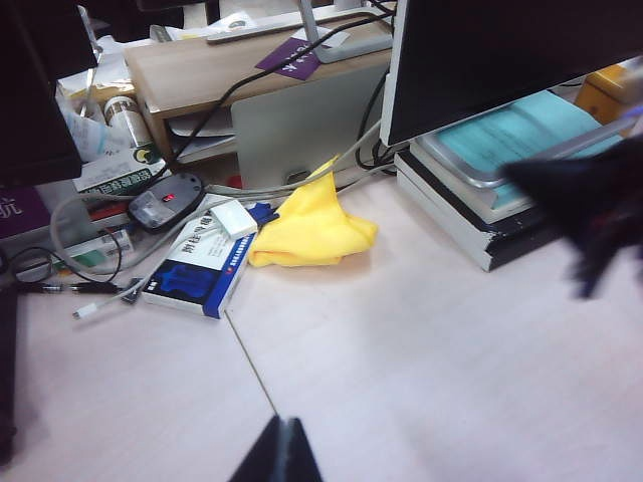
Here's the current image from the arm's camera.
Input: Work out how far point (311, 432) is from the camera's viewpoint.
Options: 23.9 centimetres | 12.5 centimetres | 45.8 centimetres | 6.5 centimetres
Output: 45.8 centimetres
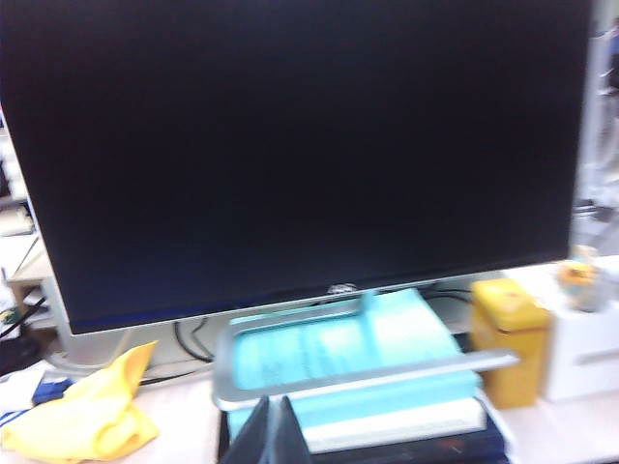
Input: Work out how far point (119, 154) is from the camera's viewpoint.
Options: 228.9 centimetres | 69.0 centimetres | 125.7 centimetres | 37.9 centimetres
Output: 37.9 centimetres
